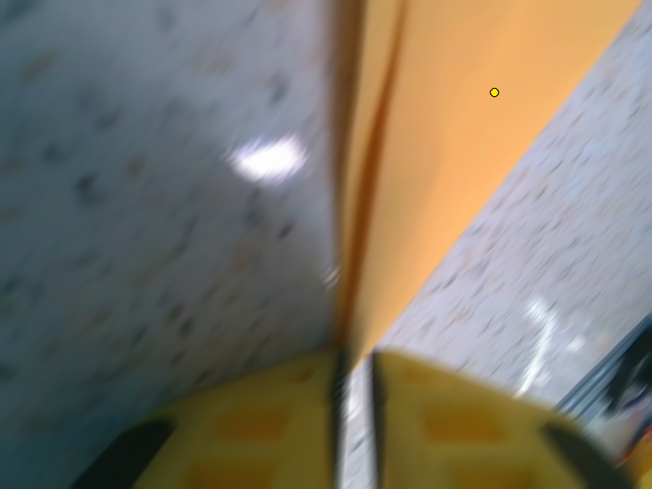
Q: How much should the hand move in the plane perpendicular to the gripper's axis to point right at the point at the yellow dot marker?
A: Right by 2.5 cm / up by 5.1 cm
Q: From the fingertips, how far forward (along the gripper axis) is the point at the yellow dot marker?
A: 2.0 cm
